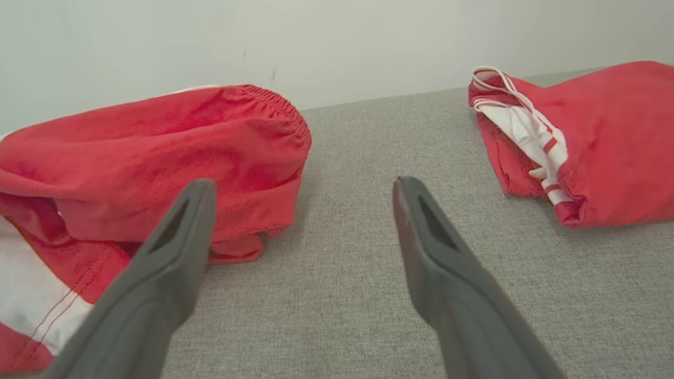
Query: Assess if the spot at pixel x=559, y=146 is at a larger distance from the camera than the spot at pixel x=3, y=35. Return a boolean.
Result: false
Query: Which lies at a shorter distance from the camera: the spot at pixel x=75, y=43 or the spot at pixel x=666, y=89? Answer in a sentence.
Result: Checking the spot at pixel x=75, y=43 against the spot at pixel x=666, y=89, the one with less depth is the spot at pixel x=666, y=89.
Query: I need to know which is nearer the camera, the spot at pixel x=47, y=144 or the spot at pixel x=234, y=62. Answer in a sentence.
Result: When the spot at pixel x=47, y=144 and the spot at pixel x=234, y=62 are compared by distance to the camera, the closer is the spot at pixel x=47, y=144.
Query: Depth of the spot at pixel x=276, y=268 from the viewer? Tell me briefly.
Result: The depth of the spot at pixel x=276, y=268 is 25.7 centimeters.
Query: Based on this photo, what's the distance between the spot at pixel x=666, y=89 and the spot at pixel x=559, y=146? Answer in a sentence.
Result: Measured in 3D, the distance from the spot at pixel x=666, y=89 to the spot at pixel x=559, y=146 is 13.4 centimeters.
